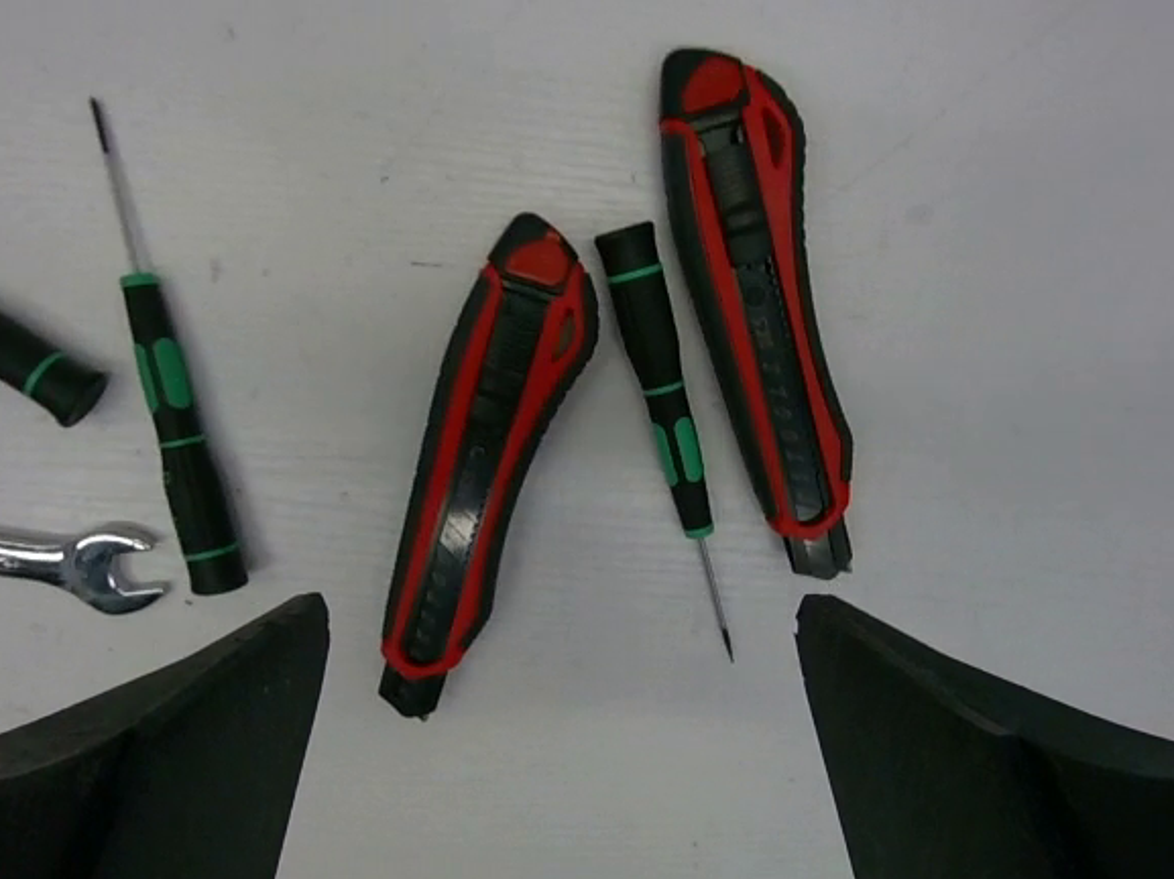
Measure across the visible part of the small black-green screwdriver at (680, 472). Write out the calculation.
True span ≈ 13.3 cm
Edges: (622, 229), (718, 627)
Span in the image = √((718 − 622)² + (627 − 229)²) = 409 px
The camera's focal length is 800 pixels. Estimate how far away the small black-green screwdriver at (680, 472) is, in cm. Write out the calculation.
Distance = focal length × true span ÷ span in the image = 800 × 13.3 ÷ 409 = 26.0 cm
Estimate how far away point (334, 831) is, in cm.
28.5
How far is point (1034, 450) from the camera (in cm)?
26.3
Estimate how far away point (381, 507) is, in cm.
25.6
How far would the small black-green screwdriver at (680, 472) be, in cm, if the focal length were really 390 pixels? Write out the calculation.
Distance = focal length × true span ÷ span in the image = 390 × 13.3 ÷ 409 = 12.7 cm
